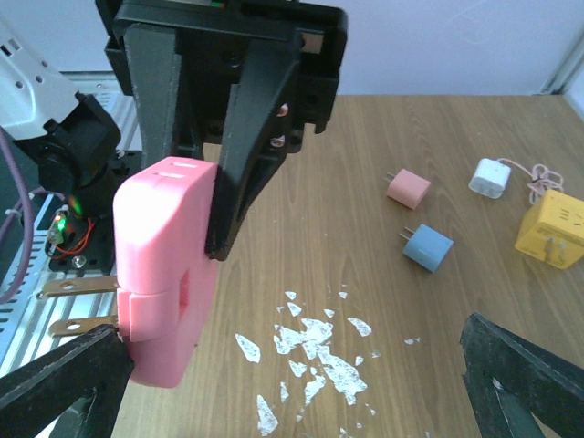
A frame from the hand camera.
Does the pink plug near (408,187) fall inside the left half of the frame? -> No
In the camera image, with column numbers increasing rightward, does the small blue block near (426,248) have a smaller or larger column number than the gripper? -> Larger
